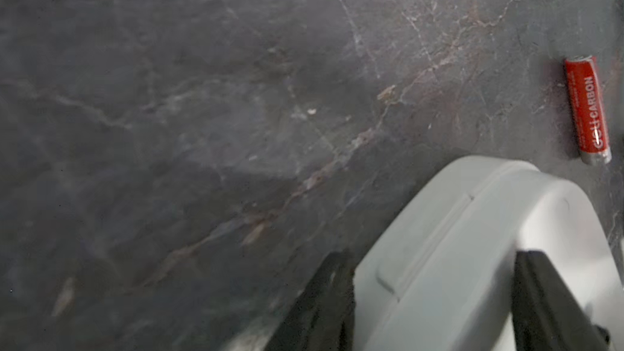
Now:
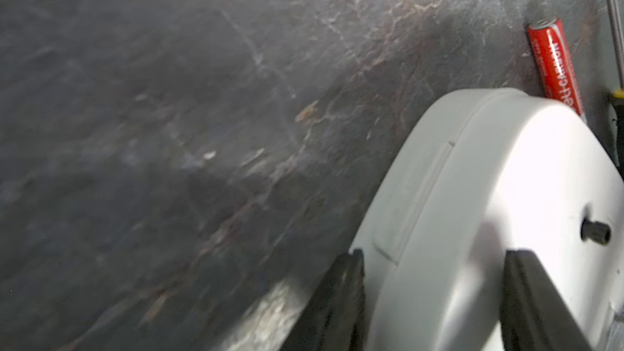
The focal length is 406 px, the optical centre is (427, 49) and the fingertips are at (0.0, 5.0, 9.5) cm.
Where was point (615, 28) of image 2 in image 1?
out of view
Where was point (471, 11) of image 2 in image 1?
[520, 35]
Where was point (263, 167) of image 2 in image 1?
[348, 132]
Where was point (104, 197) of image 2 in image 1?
[234, 126]
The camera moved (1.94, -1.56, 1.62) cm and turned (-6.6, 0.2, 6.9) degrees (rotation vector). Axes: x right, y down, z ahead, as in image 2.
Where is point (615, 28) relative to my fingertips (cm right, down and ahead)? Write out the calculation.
Same point in image 1: out of view, so can't triangulate
Depth by eye ~ 21.0 cm
Right of the camera = (x - centre x) * depth / focal length = (615 - 427) * 21.0 / 406 = 9.7 cm
Down from the camera = (y - centre y) * depth / focal length = (28 - 49) * 21.0 / 406 = -1.1 cm
From the fingertips = (right, down, depth) - fingertips = (9.7, -1.1, 21.0) - (0.0, 5.0, 9.5) = (9.7, -6.1, 11.5) cm
Between the fingers? no
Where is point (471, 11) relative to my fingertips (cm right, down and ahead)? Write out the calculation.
Same point in image 1: (520, 35)
Lens distortion: small
Without the rotation = (520, 35) rotated by (6.6, -0.2, -6.9) degrees = (514, -23)
Disparity in x = 514 - 471 = 43 px
Pixels from centre = 514 - 427 = 87 px
Depth = (focal length * move right - pixels from centre * move ahead) / disparity = (406 * 1.94 - 87 * 1.62) / 43 = (787.64 - 140.94) / 43 = 646.7 / 43 = 15.0 cm
Right of the camera = (x - centre x) * depth / focal length = (471 - 427) * 15.0 / 406 = 1.6 cm
Down from the camera = (y - centre y) * depth / focal length = (11 - 49) * 15.0 / 406 = -1.4 cm
From the fingertips = (right, down, depth) - fingertips = (1.6, -1.4, 15.0) - (0.0, 5.0, 9.5) = (1.6, -6.4, 5.5) cm
Between the fingers? no
